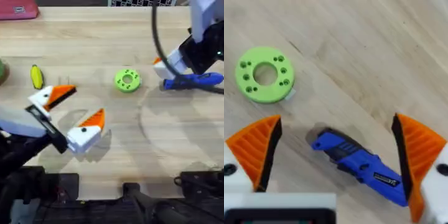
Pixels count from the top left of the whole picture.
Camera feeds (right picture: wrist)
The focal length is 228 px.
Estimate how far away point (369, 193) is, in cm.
41.1
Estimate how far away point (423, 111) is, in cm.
45.6
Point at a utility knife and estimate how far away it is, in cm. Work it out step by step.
Location: (359, 165)
Edge pixels: (356, 179), (373, 154)
Apparent span = √((373 - 356)² + (179 - 154)²) = 30 px
True span ≈ 5.0 cm
Distance = focal length × true span / apparent span = 228 × 5.0 / 30 = 38.0 cm
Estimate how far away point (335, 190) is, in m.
0.40
